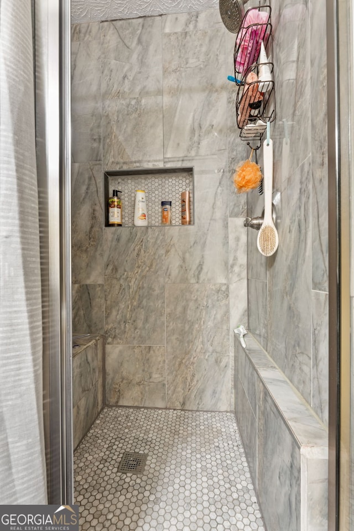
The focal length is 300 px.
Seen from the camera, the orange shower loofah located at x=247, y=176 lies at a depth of 3.7 ft.
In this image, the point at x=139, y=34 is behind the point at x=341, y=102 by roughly 3.2 ft.
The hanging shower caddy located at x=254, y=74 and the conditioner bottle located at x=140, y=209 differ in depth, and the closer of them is the hanging shower caddy.
